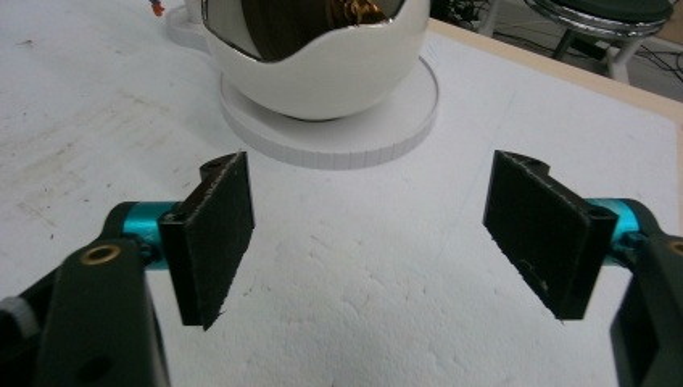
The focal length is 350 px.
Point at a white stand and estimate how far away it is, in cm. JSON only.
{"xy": [356, 141], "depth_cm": 22.5}
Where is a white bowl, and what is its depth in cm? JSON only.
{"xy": [321, 84], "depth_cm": 18.2}
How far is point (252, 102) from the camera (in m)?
0.241
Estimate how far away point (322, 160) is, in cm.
22.0
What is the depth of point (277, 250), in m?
0.185
